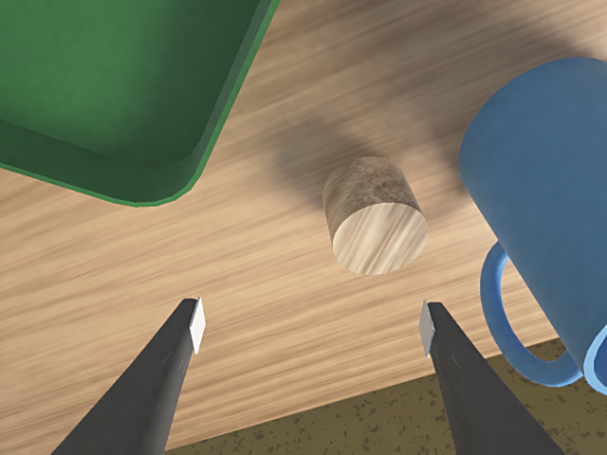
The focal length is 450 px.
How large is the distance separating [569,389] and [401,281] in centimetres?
47.4

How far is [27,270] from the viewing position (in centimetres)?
24.0

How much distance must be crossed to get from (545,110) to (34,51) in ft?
0.63

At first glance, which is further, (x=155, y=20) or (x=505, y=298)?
(x=505, y=298)

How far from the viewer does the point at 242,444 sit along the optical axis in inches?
28.29

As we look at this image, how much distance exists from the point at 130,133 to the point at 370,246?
11.5 cm

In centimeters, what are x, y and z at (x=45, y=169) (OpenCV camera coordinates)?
(-9.9, -2.2, 17.5)

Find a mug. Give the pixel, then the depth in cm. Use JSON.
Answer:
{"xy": [546, 210], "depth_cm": 15.6}

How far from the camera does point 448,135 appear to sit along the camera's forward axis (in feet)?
0.69

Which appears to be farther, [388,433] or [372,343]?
[388,433]

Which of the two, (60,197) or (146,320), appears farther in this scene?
(146,320)

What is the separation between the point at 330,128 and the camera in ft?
0.67

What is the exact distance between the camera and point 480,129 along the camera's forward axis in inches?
7.87

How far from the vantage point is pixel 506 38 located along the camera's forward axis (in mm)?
184

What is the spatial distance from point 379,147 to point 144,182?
0.11 metres

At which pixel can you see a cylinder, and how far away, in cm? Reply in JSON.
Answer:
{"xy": [373, 216], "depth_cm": 19.1}

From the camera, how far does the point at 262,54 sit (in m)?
0.18

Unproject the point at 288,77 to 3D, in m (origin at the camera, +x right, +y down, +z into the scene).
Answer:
(-0.006, -0.062, 0.186)

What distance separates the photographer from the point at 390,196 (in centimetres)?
19.0
